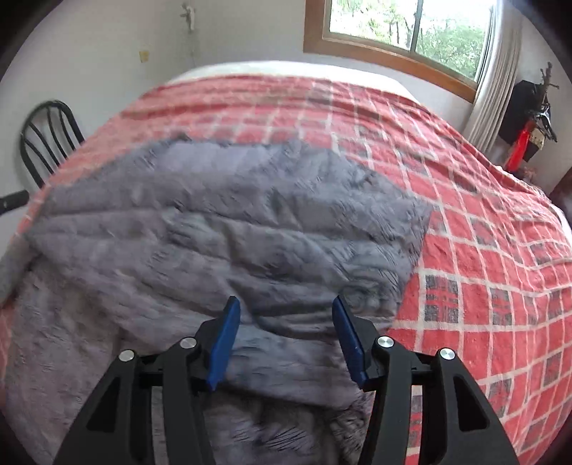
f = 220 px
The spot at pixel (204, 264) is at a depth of 13.3 centimeters.
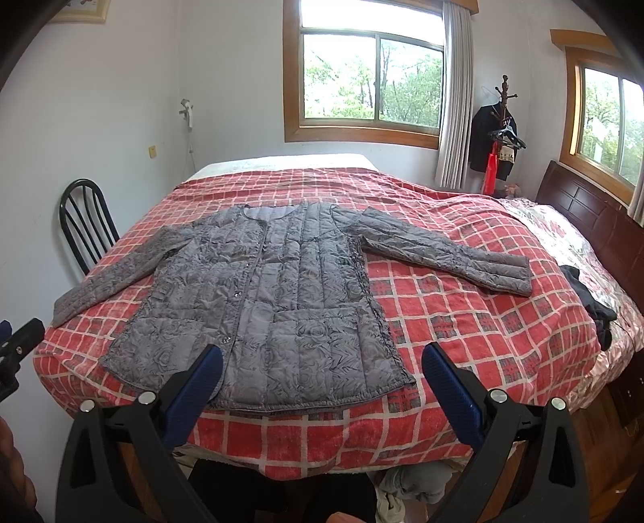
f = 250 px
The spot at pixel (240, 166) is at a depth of 119.7 centimeters.
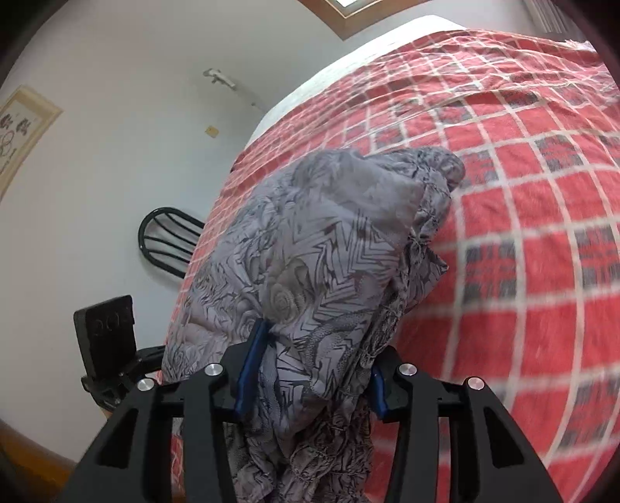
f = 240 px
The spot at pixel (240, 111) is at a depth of 153.7 centimeters.
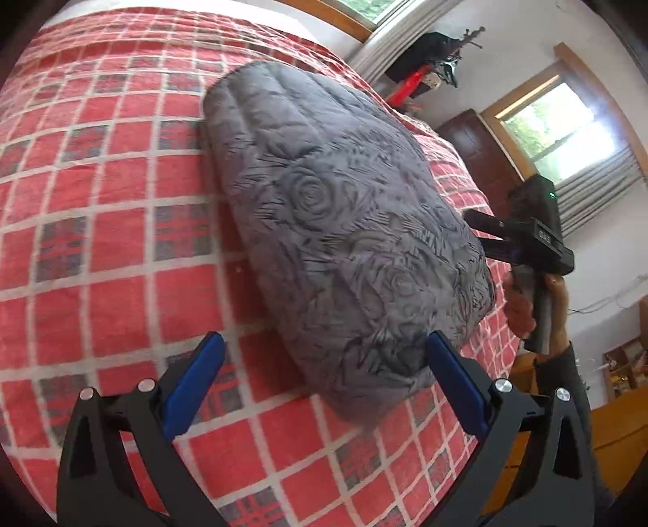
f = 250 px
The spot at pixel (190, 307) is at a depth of 13.2 centimeters.
